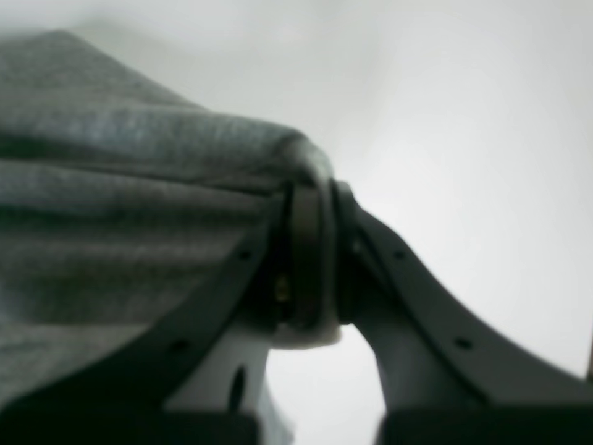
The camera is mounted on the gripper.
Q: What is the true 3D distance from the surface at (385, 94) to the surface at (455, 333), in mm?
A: approximately 232 mm
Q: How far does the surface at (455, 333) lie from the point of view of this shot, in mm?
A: approximately 59 mm
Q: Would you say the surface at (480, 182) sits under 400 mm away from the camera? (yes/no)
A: yes
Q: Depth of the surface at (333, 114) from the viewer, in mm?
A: approximately 248 mm
